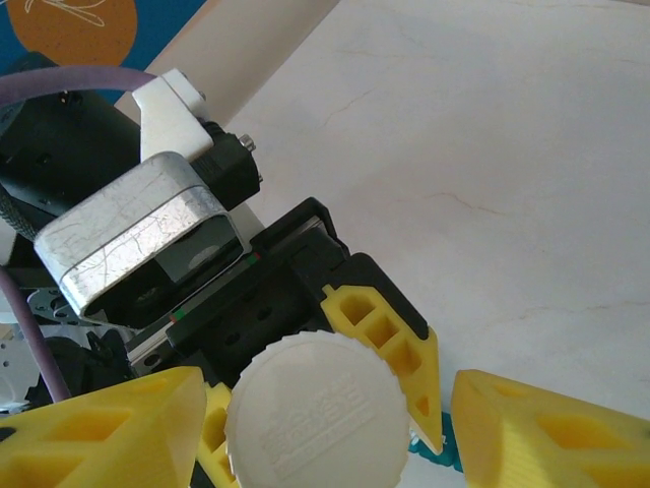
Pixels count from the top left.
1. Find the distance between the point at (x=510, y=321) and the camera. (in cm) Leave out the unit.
36.5
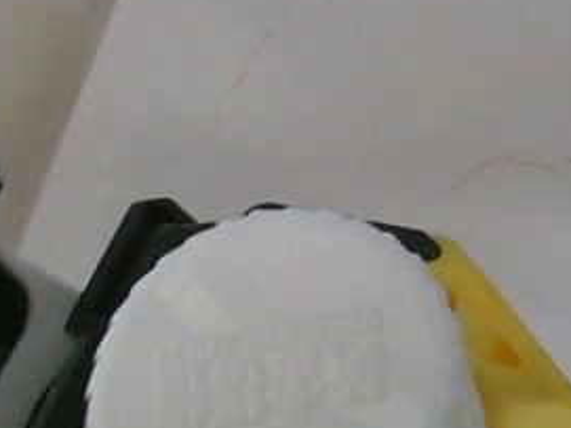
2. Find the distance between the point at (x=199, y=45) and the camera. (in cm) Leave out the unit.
61.9
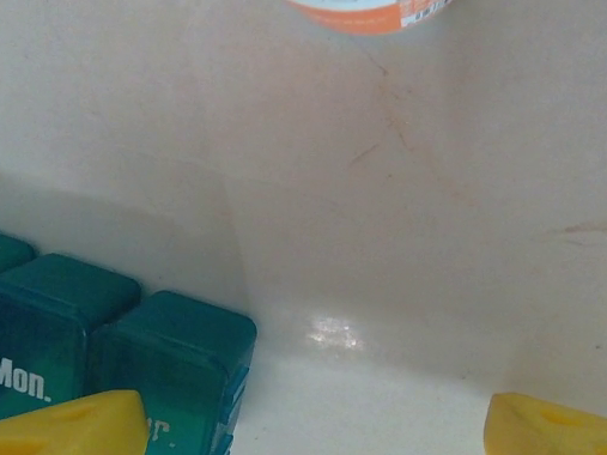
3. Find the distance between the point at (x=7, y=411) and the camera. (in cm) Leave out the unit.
9.8
